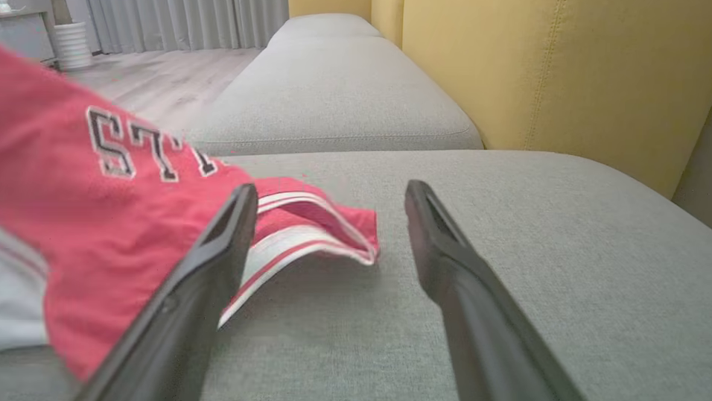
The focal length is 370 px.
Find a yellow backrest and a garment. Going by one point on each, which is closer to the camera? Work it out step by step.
Yellow backrest: at (573, 13), depth ~ 48.9 cm
Garment: at (106, 195), depth ~ 24.8 cm
Compare the depths: 24.8 < 48.9
Closer: garment
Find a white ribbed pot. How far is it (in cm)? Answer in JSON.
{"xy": [73, 51], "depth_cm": 294.1}
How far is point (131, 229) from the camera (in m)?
0.241
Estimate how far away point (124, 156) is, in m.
0.273
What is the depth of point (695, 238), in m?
0.305
